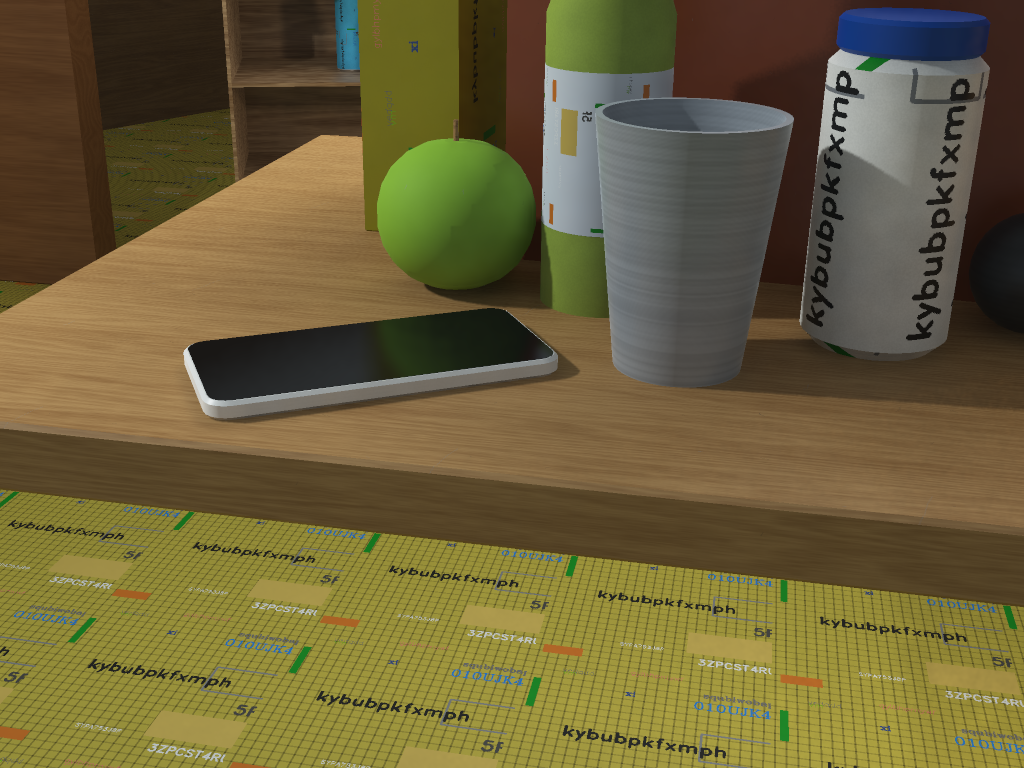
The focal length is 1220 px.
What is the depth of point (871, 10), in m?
0.523
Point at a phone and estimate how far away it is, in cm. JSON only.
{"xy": [363, 362], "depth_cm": 50.8}
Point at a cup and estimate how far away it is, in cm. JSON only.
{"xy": [686, 230], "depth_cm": 47.6}
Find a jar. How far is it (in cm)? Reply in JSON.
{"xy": [893, 180], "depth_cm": 50.4}
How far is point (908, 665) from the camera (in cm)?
145.3
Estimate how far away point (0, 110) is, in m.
2.599
